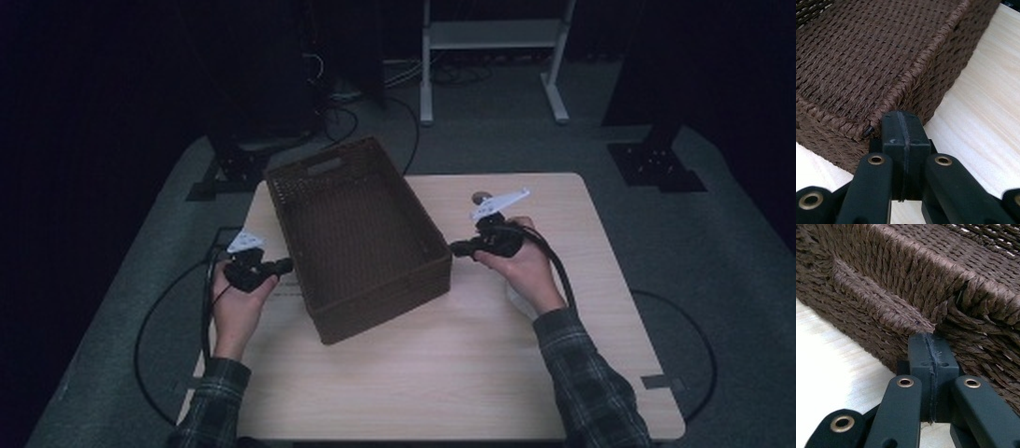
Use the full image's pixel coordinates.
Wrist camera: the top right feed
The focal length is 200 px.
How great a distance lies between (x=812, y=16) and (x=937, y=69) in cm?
26.4

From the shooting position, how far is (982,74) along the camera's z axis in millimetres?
286

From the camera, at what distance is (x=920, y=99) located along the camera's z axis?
0.171 metres

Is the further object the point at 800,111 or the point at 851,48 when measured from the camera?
the point at 851,48

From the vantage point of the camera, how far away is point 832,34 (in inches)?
11.98

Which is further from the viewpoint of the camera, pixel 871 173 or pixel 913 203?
pixel 913 203

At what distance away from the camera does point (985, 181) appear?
20.8 centimetres

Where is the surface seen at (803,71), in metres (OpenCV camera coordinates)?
(-0.145, -0.057, 0.265)

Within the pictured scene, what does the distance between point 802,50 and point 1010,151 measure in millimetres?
299

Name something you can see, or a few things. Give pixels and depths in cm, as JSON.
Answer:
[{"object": "basket", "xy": [843, 60], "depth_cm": 27.7}, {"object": "table", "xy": [1016, 107], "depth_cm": 25.7}]

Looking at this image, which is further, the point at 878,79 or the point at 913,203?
the point at 878,79

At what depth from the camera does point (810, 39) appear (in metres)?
0.297

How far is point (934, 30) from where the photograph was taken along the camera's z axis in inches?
12.35

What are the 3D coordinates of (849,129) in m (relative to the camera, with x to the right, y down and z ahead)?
(-0.028, 0.008, 0.093)

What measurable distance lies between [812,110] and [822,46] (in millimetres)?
209

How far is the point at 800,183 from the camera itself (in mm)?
192

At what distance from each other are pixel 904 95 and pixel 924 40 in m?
0.204

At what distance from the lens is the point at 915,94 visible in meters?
0.152
